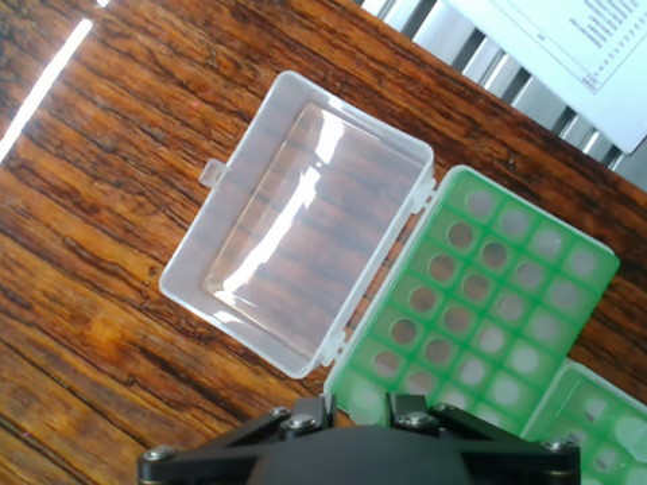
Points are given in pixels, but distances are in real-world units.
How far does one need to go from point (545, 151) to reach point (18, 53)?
34.9 centimetres

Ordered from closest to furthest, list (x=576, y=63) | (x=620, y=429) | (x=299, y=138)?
(x=620, y=429), (x=299, y=138), (x=576, y=63)

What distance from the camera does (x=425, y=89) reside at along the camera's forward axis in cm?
39.8

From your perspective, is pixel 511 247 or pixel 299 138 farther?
pixel 299 138

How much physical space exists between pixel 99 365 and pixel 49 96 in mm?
178

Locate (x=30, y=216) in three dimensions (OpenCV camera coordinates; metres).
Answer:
(-0.189, -0.017, 0.413)

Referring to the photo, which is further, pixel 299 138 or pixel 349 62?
pixel 349 62

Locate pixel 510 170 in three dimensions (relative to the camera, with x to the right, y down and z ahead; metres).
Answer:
(0.124, -0.048, 0.398)

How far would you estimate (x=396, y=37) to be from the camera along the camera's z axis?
398 millimetres

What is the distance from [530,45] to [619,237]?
142mm

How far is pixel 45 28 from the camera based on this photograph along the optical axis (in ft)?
1.339

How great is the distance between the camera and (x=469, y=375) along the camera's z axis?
0.886ft

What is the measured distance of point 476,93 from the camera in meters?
0.397

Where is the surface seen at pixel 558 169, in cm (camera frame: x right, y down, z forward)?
(15.7, -4.9, 39.6)

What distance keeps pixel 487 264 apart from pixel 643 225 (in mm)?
191

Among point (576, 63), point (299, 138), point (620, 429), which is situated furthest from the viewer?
point (576, 63)

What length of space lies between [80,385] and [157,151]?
0.530 feet

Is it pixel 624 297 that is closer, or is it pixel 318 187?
pixel 318 187

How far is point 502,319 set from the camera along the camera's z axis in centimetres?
26.9

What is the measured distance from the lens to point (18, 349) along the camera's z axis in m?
0.417

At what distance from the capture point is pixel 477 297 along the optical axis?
269 millimetres

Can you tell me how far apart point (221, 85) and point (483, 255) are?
0.222 m

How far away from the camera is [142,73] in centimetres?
40.7
